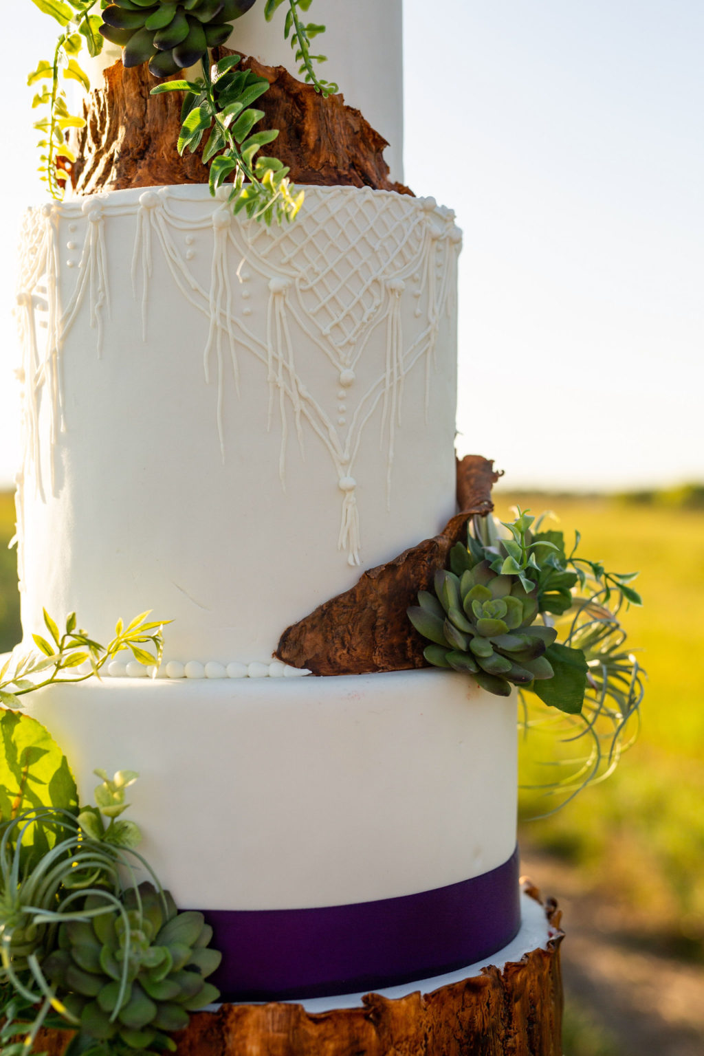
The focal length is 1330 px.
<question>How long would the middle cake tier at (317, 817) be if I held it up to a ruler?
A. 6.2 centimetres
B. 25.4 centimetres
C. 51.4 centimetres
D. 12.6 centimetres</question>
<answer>B</answer>
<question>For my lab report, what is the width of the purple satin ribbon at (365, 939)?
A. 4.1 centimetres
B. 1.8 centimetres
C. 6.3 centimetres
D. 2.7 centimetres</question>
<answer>A</answer>
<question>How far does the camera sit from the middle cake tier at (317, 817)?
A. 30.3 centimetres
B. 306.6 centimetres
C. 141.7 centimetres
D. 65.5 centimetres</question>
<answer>D</answer>
